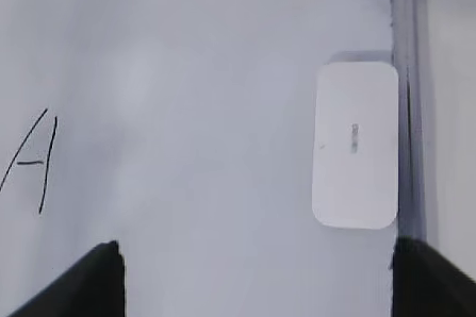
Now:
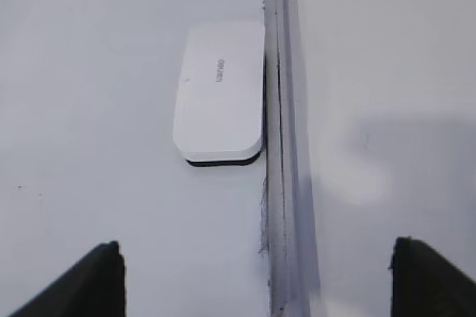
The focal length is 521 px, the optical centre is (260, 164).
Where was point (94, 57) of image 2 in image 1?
[225, 95]
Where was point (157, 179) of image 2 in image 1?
[297, 244]
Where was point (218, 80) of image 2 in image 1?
[353, 151]
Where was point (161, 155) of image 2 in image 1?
[299, 219]
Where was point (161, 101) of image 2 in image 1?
[294, 155]
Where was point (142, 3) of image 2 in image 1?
[265, 22]
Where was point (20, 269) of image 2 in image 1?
out of view
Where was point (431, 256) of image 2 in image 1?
on the gripper
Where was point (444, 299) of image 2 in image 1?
on the gripper
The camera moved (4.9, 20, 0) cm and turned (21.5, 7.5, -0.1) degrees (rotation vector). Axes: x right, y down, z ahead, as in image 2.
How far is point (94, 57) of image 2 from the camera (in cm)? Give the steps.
Same point in image 1: (225, 95)
Lens distortion: small
With the camera's turn undone = (225, 95) rotated by (-21.5, -7.5, 0.1) degrees = (153, 294)
Disparity in y = 294 - 57 = 237 px
Pixels from centre = 294 - 164 = 130 px
Depth = (focal length * move down - pixels from centre * move ahead) / disparity = (521 * 20 - 130 * 0) / 237 = (10420 - 0) / 237 = 10420 / 237 = 44.0 cm
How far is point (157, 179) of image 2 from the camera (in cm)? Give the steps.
Same point in image 1: (297, 244)
Lens distortion: small
With the camera's turn undone = (297, 244) rotated by (-21.5, -7.5, 0.1) degrees = (228, 468)
Disparity in y = 468 - 179 = 289 px
Pixels from centre = 468 - 164 = 304 px
Depth = (focal length * move down - pixels from centre * move ahead) / disparity = (521 * 20 - 304 * 0) / 289 = (10420 - 0) / 289 = 10420 / 289 = 36.1 cm
